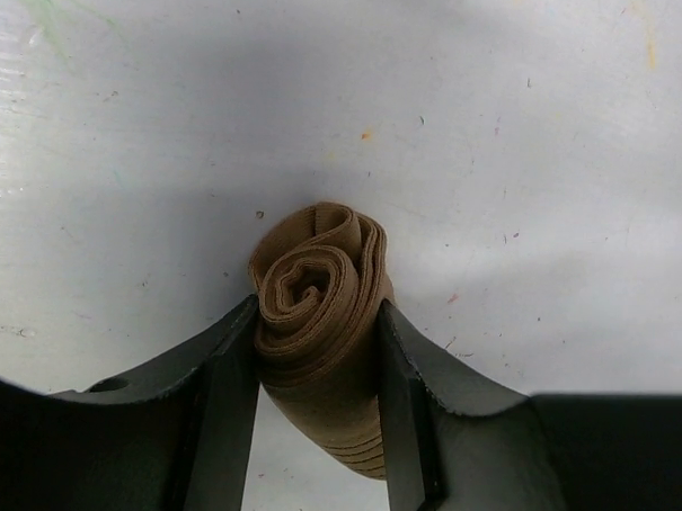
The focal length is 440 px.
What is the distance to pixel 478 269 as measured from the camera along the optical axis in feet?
0.663

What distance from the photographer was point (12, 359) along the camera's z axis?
0.415 ft

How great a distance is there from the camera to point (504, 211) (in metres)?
0.193

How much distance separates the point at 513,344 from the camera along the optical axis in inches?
9.68

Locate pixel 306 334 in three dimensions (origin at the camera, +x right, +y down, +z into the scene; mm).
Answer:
(-10, 22, 124)

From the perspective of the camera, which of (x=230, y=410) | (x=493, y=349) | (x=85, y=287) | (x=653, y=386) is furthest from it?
(x=653, y=386)

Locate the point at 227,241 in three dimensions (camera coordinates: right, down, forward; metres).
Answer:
(-0.036, -0.004, 0.140)

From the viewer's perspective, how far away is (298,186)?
0.143 m

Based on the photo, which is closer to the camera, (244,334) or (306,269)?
(244,334)

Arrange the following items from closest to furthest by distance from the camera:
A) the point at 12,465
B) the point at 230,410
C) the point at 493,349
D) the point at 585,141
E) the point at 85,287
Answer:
the point at 12,465 < the point at 230,410 < the point at 85,287 < the point at 585,141 < the point at 493,349

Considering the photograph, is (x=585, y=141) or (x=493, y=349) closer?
(x=585, y=141)

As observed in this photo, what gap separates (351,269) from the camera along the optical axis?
13.3 centimetres

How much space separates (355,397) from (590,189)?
16.0 centimetres

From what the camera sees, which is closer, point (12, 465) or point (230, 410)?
point (12, 465)

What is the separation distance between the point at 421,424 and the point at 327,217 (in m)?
0.090

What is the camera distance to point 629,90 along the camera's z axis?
0.636ft

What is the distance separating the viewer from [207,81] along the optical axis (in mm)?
117

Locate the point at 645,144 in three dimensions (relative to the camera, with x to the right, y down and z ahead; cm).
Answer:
(15.1, -5.5, 21.7)

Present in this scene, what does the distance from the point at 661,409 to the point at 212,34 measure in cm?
12.0

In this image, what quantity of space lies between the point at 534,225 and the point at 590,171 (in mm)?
37

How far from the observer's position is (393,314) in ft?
0.405

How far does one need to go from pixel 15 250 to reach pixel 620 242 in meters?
0.278

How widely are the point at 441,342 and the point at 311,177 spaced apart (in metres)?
0.114
